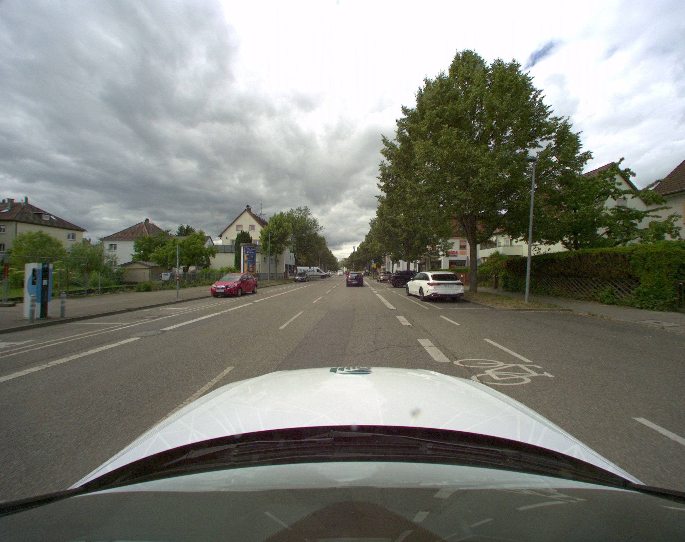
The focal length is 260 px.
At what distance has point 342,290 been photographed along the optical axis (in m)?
19.7

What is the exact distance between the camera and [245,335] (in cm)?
634

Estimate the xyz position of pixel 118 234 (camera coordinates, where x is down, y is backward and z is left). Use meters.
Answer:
(-5.74, -43.04, 38.49)

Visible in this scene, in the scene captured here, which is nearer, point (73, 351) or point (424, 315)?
point (73, 351)

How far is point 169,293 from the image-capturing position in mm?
16318

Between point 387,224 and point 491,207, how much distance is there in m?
16.1

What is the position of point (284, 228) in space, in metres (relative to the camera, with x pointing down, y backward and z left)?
(-5.20, -33.22, 8.11)

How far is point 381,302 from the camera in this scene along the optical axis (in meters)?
12.2

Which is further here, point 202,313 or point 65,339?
point 202,313

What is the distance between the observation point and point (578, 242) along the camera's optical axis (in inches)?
506

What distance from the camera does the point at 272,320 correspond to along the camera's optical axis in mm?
8223

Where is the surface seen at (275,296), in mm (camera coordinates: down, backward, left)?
(1643, -15581, 4359)

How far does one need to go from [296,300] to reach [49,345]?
29.3ft

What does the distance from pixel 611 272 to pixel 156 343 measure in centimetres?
1517

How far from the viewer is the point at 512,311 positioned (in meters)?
9.05

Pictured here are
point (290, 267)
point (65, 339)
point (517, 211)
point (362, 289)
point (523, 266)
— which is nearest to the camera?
point (65, 339)

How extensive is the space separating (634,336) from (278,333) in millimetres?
8082

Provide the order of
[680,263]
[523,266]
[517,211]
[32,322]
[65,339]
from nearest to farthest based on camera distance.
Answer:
[65,339] → [32,322] → [680,263] → [517,211] → [523,266]

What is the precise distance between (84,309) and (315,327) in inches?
383

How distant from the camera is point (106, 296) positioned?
13817mm

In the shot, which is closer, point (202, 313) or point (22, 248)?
point (202, 313)

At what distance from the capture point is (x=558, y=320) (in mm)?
7595

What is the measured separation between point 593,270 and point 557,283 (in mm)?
2206
